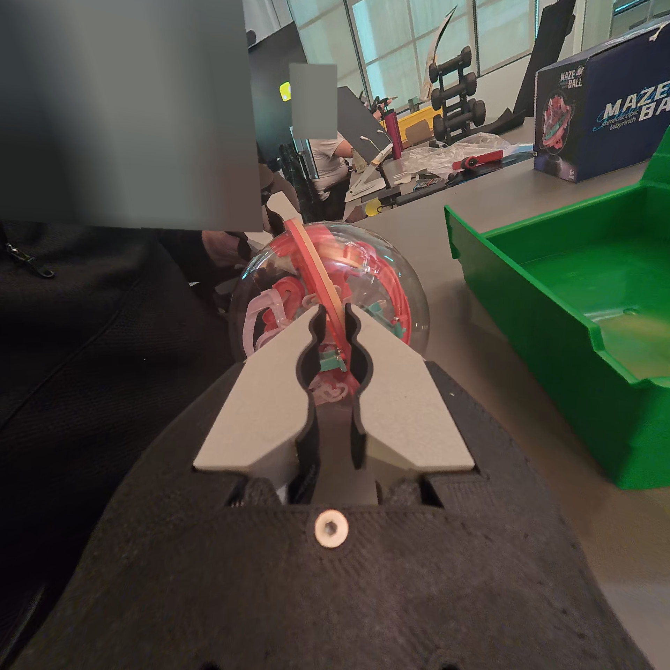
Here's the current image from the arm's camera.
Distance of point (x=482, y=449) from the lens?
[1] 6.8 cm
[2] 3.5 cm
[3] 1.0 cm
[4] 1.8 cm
1

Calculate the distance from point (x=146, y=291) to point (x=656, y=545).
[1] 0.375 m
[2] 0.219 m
1

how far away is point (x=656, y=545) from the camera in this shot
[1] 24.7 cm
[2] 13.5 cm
2

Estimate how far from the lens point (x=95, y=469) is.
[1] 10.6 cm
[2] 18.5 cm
2

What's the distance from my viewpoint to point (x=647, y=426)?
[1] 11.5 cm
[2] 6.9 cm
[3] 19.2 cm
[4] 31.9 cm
1

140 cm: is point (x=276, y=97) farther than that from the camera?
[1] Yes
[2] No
1

